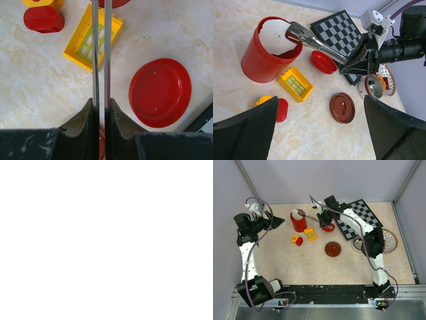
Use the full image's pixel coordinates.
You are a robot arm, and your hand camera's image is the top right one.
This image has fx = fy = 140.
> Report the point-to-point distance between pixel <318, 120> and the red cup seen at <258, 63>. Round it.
11 in
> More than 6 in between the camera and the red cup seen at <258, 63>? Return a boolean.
true
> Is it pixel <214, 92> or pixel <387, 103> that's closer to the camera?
pixel <214, 92>
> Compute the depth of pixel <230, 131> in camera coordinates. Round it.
3 in
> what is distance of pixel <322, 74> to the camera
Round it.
22 in
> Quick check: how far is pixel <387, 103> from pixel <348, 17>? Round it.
20 in
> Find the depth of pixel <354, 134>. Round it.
22 in
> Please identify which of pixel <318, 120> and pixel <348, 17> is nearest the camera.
pixel <318, 120>
